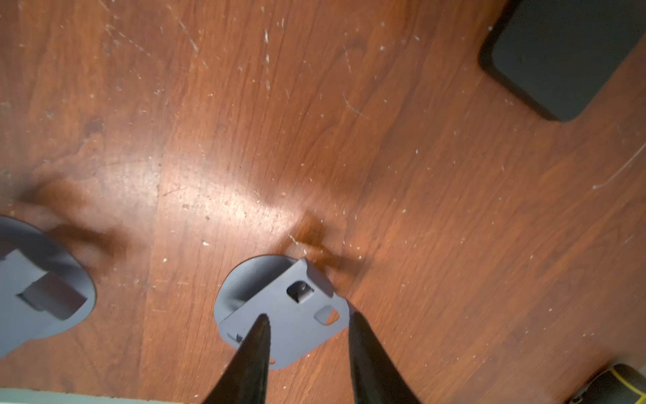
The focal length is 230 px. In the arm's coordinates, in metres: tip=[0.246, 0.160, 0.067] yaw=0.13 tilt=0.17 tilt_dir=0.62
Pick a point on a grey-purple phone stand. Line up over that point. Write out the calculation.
Grey-purple phone stand: at (279, 287)
Where the gripper would land: (303, 267)
Offset right in the image ≈ -0.014 m
Offset up in the image ≈ -0.012 m
Image right, in the arm's axes = (cos(yaw), sin(yaw)) = (cos(0.13), sin(0.13)) = (0.992, 0.130)
Image up, in the arm's axes = (-sin(yaw), cos(yaw)) = (-0.130, 0.992)
Move = offset right × image right + offset up × image up = -0.014 × (0.992, 0.130) + (-0.012) × (-0.130, 0.992) = (-0.012, -0.014) m
Goal = tip + move = (0.246, 0.160) + (-0.012, -0.014) = (0.234, 0.146) m
Length of the move = √((-0.012)² + (-0.014)²) = 0.018 m
Lined up already (within 0.02 m)? 0.018 < 0.02, so yes
